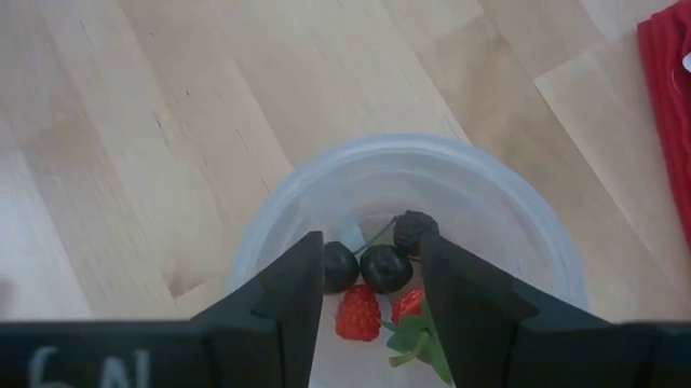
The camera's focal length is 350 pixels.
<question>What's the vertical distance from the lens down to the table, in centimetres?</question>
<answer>19.2</answer>
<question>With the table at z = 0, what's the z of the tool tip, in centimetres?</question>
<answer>8.1</answer>
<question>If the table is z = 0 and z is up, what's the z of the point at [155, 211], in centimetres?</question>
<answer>0.0</answer>
